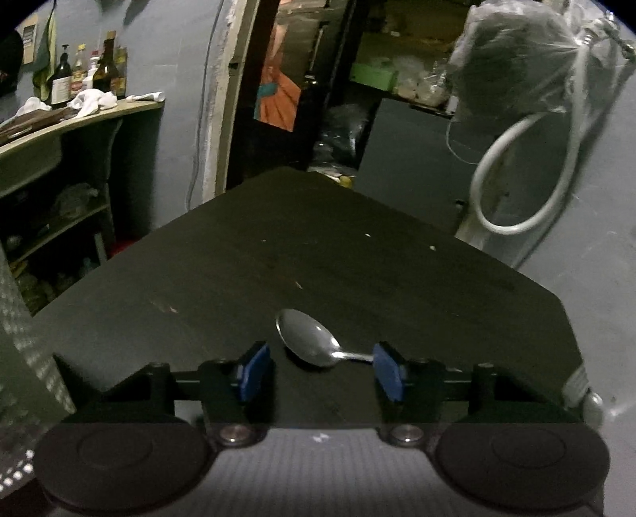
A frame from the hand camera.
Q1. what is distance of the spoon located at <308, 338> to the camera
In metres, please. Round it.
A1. Approximately 0.18 m.

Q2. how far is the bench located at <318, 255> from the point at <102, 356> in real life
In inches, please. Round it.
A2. Estimated: 8 in.

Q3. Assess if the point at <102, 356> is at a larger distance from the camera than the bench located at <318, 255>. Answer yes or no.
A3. no

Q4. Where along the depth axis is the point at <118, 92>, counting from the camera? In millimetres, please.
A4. Estimated at 703 mm.

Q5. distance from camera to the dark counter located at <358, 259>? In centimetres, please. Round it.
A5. Its depth is about 28 cm.

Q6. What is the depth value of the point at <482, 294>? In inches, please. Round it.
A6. That's 11 in.

